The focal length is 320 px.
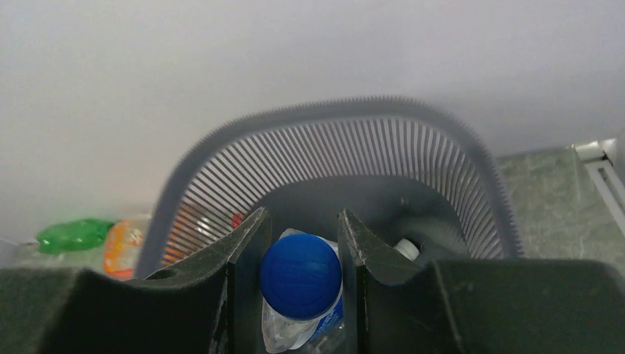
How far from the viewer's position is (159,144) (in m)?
0.444

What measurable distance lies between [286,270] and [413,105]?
0.579 ft

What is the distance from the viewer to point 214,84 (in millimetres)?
355

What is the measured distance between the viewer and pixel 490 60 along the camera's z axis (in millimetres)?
338

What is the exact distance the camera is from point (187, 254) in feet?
0.876

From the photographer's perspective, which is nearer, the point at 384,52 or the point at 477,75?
the point at 384,52

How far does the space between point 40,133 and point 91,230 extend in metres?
0.274

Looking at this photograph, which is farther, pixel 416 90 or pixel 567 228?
pixel 567 228

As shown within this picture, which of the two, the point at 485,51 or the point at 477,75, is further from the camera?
the point at 477,75

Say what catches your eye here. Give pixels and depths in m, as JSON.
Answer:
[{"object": "bin wall", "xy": [332, 125], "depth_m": 0.267}]

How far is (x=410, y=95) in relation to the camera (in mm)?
381

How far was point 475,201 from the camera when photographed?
21.9 cm

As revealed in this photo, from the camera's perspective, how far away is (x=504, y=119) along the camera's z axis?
0.422 meters

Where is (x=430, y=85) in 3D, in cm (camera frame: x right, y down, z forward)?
(12.9, -10.4, 36.8)

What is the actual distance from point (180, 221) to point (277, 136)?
10.8 centimetres

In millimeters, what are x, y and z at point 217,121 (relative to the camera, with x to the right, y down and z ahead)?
(-128, -69, 406)

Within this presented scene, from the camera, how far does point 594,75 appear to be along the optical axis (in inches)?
14.22

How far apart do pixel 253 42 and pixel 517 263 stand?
0.321 meters
